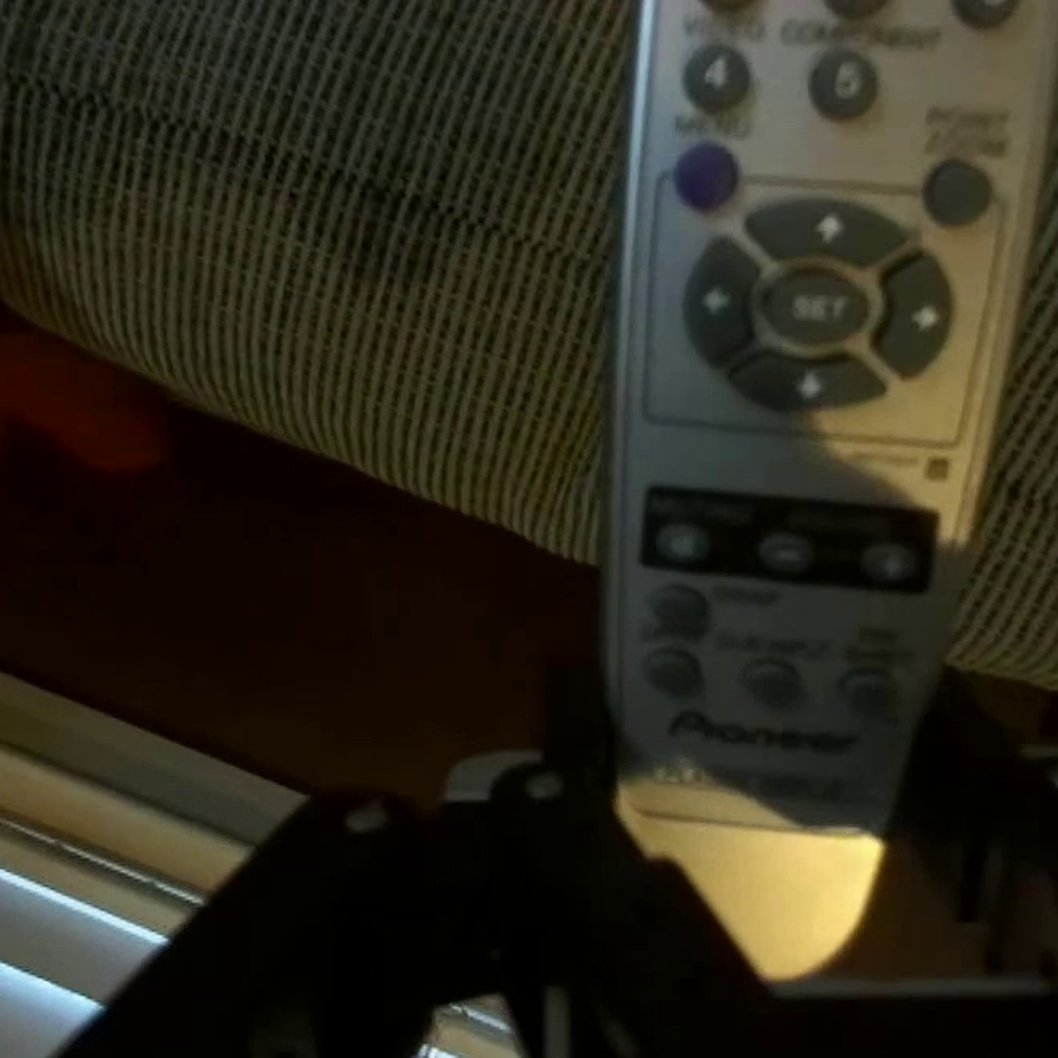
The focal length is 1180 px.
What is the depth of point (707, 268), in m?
0.125
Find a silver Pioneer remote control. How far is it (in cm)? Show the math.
Position in the image: (842, 117)
Opposite edges: (616, 387), (994, 421)
Apparent size = √((994 - 616)² + (421 - 387)²) = 380 px
Real size ≈ 4.1 cm
Distance = focal length × real size / apparent size = 1180 × 4.1 / 380 = 12.7 cm
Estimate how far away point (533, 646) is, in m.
0.627
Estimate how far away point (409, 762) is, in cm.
64.2
